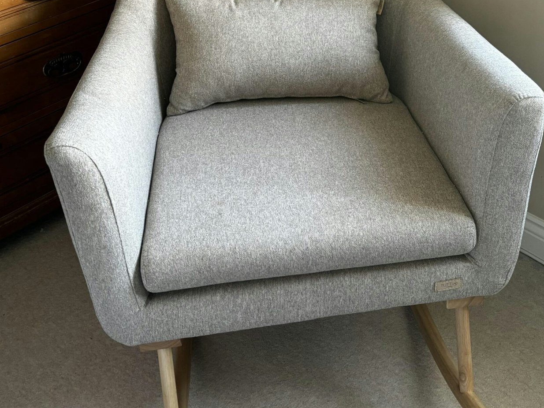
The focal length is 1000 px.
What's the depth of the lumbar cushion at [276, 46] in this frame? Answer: approx. 185 centimetres
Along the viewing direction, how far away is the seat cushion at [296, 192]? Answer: approx. 166 centimetres
